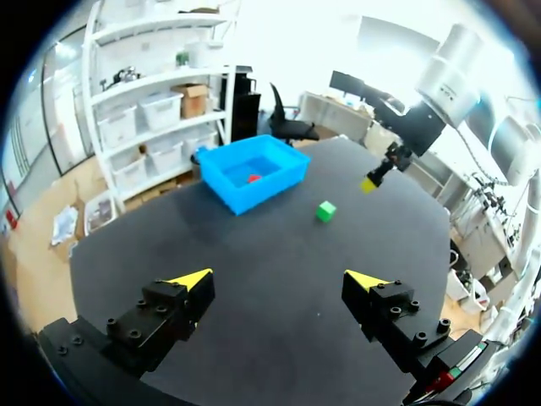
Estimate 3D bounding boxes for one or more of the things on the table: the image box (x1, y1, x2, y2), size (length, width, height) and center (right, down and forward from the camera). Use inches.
- green cube: [316, 201, 336, 222]; [1.4, 1.3, 1.1]; [4.9, 0.9, 15.1] in

